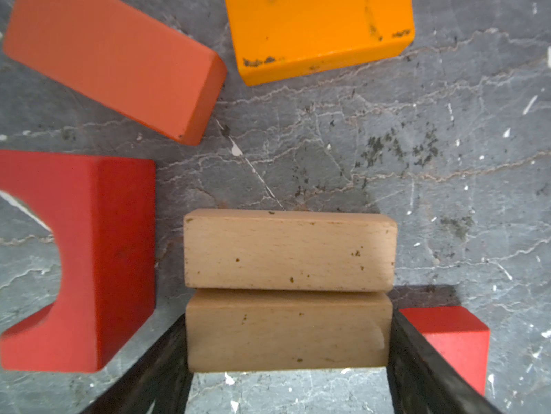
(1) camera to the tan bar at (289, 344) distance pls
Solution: 8.1cm.
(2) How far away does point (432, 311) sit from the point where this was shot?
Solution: 9.6cm.
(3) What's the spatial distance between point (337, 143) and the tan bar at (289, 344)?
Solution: 7.0cm.
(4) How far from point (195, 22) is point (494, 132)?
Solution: 12.2cm.
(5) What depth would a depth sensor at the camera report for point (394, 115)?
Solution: 8.6cm.
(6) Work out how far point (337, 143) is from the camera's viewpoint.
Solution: 8.9cm.
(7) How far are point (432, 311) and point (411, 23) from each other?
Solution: 10.2cm.
